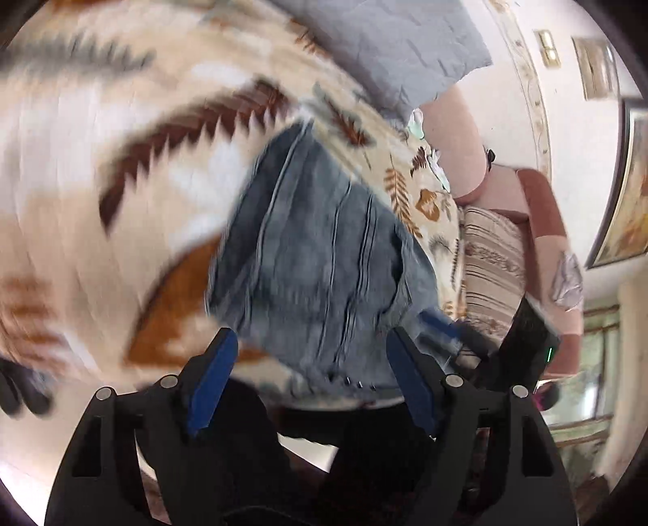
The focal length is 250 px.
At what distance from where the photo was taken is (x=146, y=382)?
0.135m

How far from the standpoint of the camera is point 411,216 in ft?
1.438

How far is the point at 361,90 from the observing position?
14.65 inches

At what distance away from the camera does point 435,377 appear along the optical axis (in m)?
0.074

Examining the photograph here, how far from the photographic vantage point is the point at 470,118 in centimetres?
61.6

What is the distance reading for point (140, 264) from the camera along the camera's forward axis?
120mm

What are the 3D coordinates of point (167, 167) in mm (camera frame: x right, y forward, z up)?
(-93, 131, 63)

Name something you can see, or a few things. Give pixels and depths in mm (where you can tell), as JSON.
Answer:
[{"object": "leaf-patterned blanket", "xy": [121, 194], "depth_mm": 109}, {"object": "grey pillow", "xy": [388, 44]}, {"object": "blue denim pants", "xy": [319, 259]}]

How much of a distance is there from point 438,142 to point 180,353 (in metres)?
0.852

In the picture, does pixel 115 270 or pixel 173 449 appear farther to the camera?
pixel 115 270

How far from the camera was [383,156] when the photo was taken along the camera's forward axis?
39.5cm

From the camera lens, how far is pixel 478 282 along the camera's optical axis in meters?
0.696

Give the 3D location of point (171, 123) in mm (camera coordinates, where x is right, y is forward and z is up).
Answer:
(-98, 132, 99)

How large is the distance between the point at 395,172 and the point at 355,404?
39.4 cm

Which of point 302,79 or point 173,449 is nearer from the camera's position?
point 173,449

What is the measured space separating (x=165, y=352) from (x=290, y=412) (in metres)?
0.528

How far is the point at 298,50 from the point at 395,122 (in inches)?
10.53
